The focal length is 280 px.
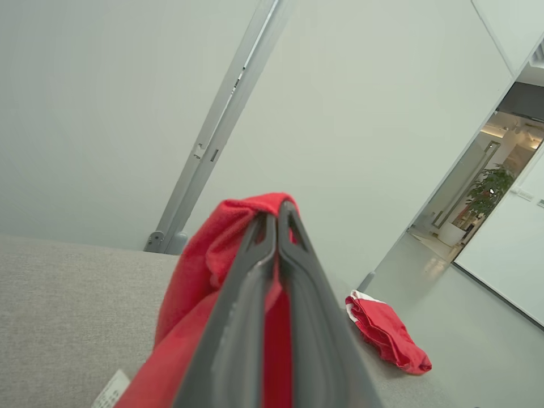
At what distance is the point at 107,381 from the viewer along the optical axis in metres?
0.243

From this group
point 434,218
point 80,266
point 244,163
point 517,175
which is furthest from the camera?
point 434,218

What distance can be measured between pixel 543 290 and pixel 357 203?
364.9 centimetres

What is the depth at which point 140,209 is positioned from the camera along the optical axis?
676 mm

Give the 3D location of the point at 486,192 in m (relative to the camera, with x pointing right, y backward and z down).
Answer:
(3.140, -4.065, -0.162)

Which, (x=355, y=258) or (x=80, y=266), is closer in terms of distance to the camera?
(x=80, y=266)

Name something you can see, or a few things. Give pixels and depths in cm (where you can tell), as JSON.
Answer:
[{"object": "red garment", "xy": [210, 255]}, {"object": "white care label", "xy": [107, 390], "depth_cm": 23.6}]

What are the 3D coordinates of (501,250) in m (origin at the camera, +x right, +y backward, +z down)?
(2.933, -3.557, 0.592)

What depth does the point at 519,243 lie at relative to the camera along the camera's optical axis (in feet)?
11.278

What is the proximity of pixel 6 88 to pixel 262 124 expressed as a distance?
1.704ft

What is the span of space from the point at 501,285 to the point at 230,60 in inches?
169.54

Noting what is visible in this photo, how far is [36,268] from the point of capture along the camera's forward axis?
30.7 centimetres

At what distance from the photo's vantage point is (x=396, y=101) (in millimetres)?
873

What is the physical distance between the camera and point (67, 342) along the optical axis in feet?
0.826

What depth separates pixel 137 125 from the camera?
576mm

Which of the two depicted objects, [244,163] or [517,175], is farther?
[517,175]

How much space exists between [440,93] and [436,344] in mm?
1476

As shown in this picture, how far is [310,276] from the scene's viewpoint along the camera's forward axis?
7.4cm
